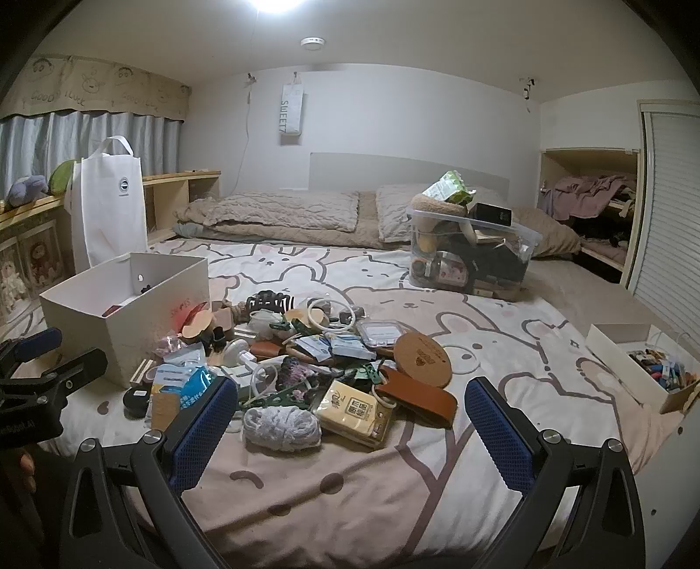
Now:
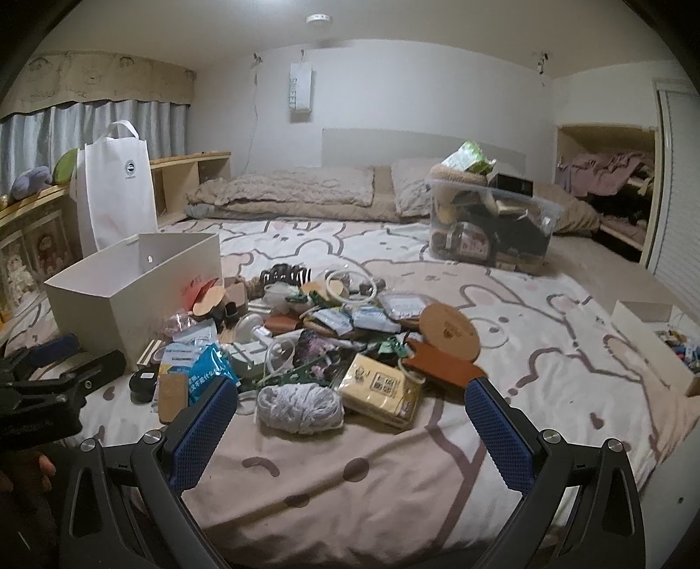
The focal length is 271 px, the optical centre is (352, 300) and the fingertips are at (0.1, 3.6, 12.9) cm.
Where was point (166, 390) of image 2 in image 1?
[158, 407]
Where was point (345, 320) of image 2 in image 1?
[325, 347]
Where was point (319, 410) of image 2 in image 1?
[298, 430]
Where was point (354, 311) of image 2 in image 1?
[333, 339]
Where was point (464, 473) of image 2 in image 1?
[431, 488]
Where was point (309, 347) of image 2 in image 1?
[291, 372]
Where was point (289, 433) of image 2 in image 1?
[272, 450]
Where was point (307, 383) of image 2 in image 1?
[288, 405]
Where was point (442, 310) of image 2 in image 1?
[416, 338]
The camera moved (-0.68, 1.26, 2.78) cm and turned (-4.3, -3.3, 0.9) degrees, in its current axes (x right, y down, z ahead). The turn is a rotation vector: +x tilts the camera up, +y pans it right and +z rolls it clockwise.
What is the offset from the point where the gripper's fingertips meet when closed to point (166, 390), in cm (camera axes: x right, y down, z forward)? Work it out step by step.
In image 1: (158, 407)
Lens distortion: too large to triangulate
Depth: about 23.2 cm
Right of the camera: about -20.4 cm
Down from the camera: about 9.7 cm
Offset = (right, down, depth) - fingertips = (-20.4, 9.7, 23.2) - (0.1, 3.6, 12.9) = (-20.5, 6.1, 10.3) cm
Would closing now pinch that exact spot? no
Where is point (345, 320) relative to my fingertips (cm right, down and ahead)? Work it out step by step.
In image 1: (325, 347)
Lens distortion: small
Without the rotation = (325, 347) rotated by (4.3, 3.3, -0.9) degrees = (341, 326)
Parallax in y = 326 - 320 = 6 px, too small to triangulate
Depth: about 37.3 cm
Right of the camera: about -1.0 cm
Down from the camera: about 2.6 cm
Offset = (right, down, depth) - fingertips = (-1.0, 2.6, 37.3) - (0.1, 3.6, 12.9) = (-1.1, -1.0, 24.4) cm
Would closing now pinch that exact spot? no
